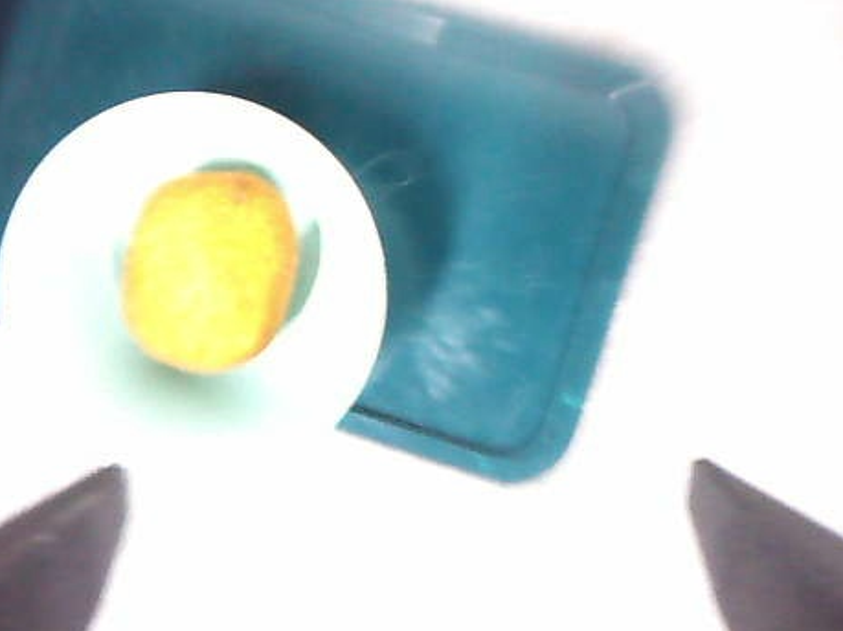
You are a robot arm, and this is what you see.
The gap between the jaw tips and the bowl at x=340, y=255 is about 6.4 inches.
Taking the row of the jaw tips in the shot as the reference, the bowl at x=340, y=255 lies above it.
